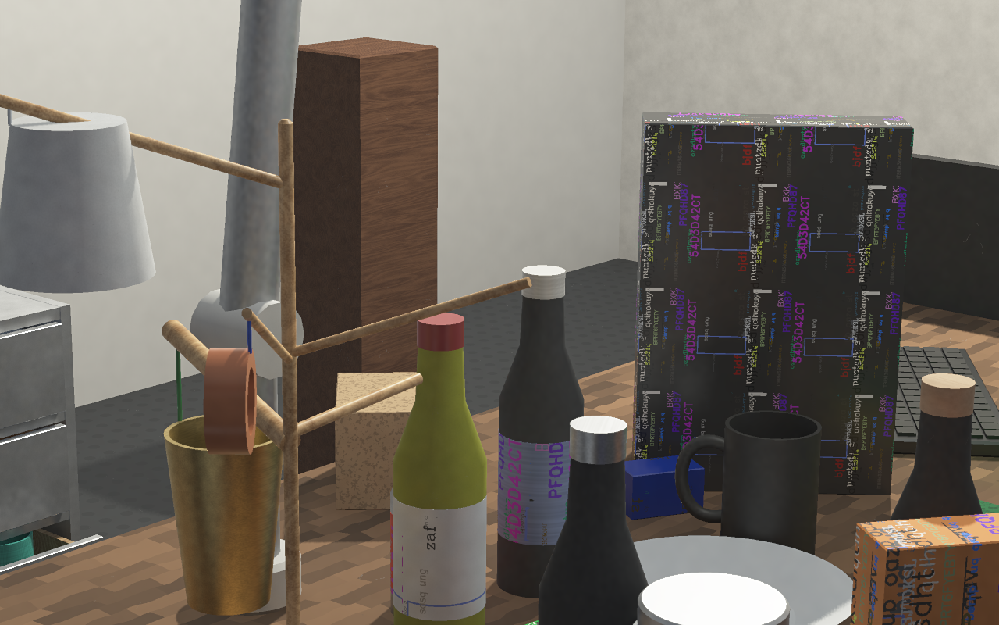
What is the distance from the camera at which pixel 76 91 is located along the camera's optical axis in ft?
13.517

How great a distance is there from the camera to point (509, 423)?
139.7cm

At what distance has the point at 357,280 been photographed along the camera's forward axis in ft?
11.008

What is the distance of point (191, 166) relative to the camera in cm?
439.2

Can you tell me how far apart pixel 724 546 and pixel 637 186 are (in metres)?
4.145

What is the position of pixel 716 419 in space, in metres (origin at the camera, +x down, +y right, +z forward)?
(0.087, 0.175, 1.622)

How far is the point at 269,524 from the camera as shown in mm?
1209

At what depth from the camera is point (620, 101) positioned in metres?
5.542

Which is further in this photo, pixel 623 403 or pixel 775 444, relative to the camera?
pixel 623 403

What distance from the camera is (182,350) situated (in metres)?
1.196

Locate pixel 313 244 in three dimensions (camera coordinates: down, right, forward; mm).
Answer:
(-115, -316, 3410)

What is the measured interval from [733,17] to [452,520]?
4.150 metres

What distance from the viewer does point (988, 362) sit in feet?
6.612

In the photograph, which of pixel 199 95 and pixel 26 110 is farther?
pixel 199 95

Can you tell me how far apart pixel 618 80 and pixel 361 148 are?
91.37 inches

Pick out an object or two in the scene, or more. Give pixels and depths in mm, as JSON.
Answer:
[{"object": "bottle", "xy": [535, 437], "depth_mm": 1389}]

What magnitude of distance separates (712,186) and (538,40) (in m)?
3.705

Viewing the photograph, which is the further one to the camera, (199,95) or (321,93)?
(199,95)
